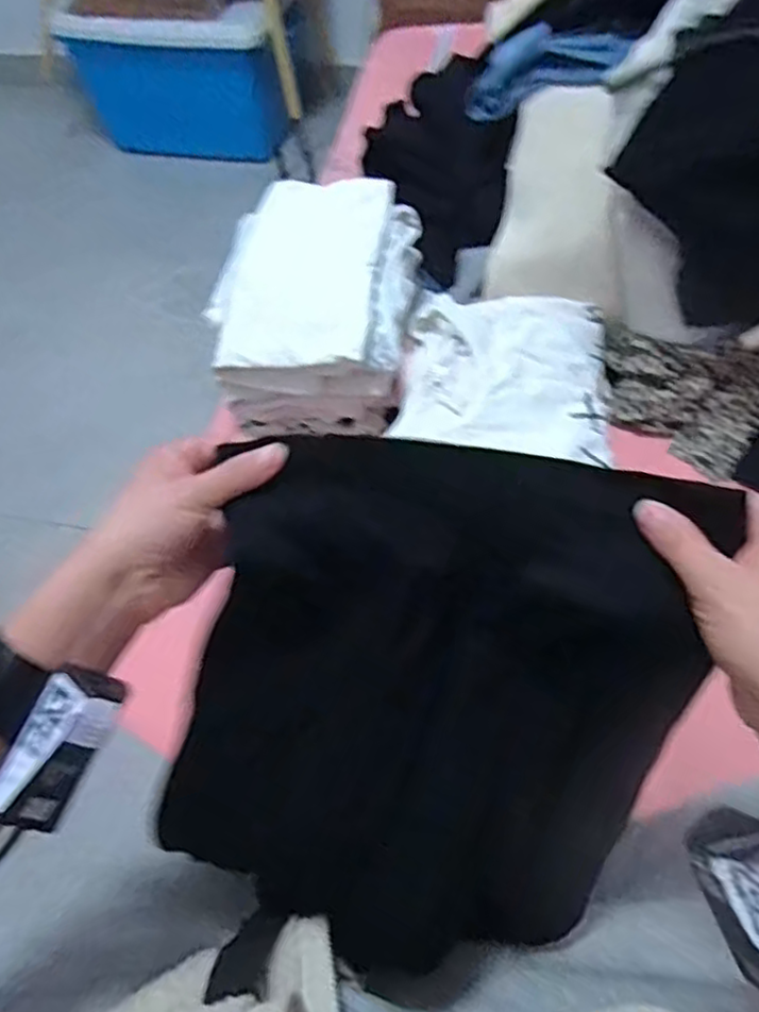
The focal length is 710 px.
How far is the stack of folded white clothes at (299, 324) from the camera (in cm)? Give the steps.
Opposite edges: (312, 184), (312, 434)
Actual span ≈ 28.4 cm
Span in pixels = 434 − 184 = 250 px
Depth = focal length × actual span / span in pixels = 710 × 28.4 / 250 = 80.7 cm
